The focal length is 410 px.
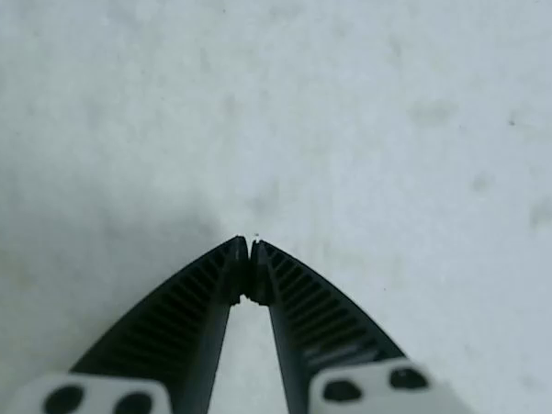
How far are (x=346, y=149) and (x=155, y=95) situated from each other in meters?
0.081

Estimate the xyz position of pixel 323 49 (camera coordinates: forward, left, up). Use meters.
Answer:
(0.176, -0.020, 0.067)

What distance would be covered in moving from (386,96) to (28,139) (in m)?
0.142

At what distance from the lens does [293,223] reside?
0.169m

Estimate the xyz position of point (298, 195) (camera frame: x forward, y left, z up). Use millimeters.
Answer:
(171, -10, 5)

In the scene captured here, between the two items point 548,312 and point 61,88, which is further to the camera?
point 548,312

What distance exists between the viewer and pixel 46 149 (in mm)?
145

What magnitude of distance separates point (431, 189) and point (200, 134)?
10.8 cm

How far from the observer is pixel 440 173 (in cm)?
19.3

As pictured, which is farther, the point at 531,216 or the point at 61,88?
the point at 531,216

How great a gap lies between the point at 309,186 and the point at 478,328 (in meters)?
0.109

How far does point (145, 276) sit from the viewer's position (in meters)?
0.153

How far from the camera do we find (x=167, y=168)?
155 mm

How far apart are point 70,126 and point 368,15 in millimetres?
131

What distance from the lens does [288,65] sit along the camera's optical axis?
171 mm

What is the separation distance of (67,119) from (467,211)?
0.176 m

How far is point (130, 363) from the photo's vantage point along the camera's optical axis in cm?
8.4

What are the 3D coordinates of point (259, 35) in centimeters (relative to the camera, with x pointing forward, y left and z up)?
(16.7, 0.7, 6.9)

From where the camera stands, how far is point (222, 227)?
0.161 meters

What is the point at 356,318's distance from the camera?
95mm
